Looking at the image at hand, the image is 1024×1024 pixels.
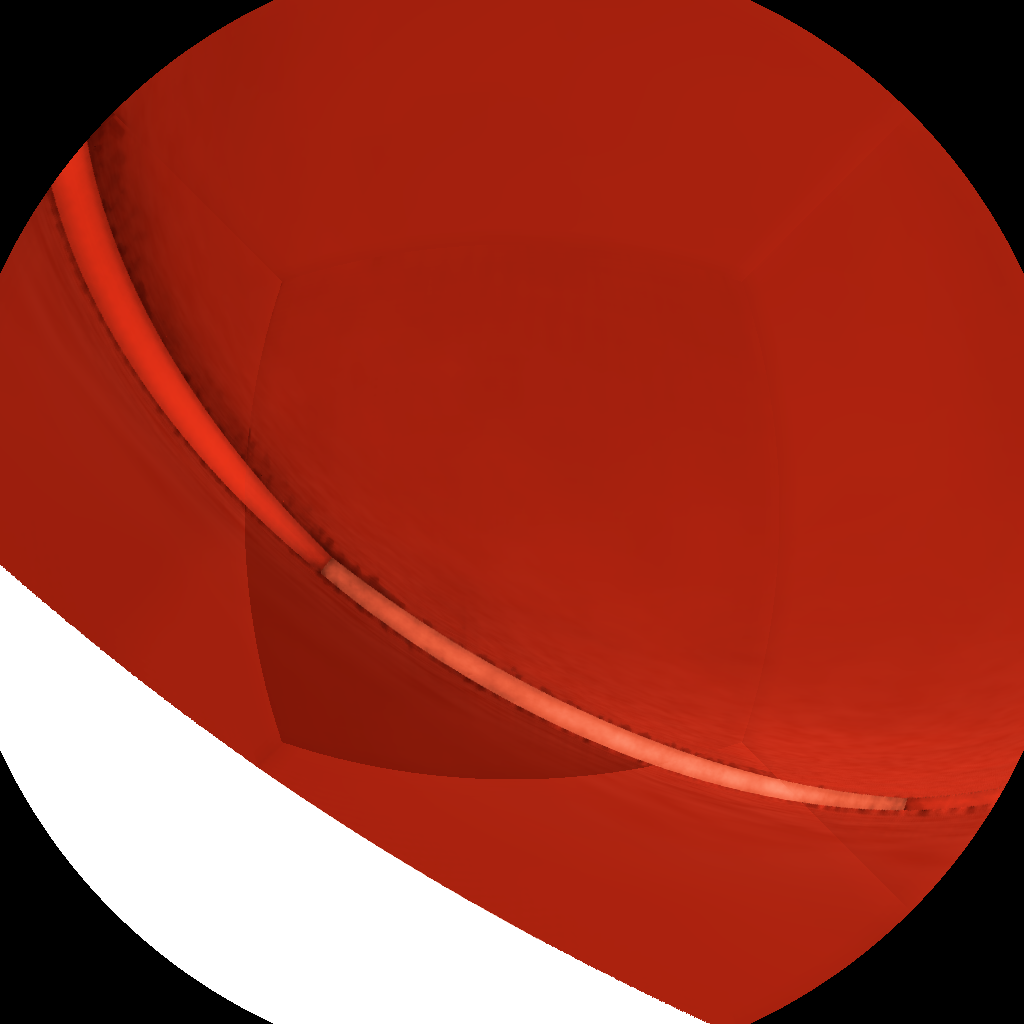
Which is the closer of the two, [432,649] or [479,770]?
[479,770]

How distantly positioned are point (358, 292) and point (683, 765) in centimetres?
173.7

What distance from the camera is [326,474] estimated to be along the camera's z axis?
357mm

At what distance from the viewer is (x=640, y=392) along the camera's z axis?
0.09 meters

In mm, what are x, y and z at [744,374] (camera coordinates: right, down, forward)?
(62, -36, 70)

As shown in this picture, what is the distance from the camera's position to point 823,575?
9.9 centimetres

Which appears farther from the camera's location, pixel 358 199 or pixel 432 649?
pixel 432 649

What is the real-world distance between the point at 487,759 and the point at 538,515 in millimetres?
146

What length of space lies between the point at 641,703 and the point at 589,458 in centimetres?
54.0

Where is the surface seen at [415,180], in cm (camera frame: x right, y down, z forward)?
(-2.9, -10.0, 6.5)

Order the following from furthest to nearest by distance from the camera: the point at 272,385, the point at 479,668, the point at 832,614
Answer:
the point at 479,668 → the point at 272,385 → the point at 832,614

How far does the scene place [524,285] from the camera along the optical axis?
0.276ft

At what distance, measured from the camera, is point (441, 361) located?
0.13 meters

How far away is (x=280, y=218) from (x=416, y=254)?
0.09 meters

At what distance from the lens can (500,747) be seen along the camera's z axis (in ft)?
0.20

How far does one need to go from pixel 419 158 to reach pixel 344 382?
0.467 feet

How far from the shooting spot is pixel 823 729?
219 millimetres

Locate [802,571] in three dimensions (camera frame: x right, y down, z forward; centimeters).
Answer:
(12.2, 2.5, 10.5)

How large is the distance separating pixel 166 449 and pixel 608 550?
0.704ft

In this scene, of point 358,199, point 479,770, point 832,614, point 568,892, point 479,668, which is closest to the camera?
point 568,892

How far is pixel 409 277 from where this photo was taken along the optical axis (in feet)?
0.32

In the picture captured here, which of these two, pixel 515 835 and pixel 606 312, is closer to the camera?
pixel 515 835

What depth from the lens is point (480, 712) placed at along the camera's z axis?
0.379ft
